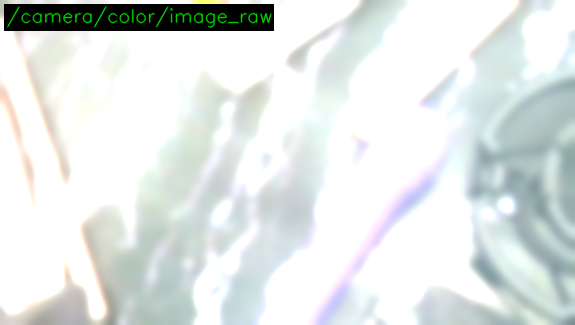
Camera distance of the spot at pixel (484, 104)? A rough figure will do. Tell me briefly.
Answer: The spot at pixel (484, 104) has a depth from the camera of 423 mm.
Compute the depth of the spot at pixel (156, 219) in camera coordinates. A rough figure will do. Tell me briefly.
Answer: In this image, the depth of the spot at pixel (156, 219) is roughly 441 mm.
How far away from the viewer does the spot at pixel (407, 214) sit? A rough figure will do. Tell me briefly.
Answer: The spot at pixel (407, 214) lies at roughly 409 mm from the camera.
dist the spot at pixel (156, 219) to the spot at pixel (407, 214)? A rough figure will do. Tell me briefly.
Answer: The distance from the spot at pixel (156, 219) to the spot at pixel (407, 214) is 187 mm.
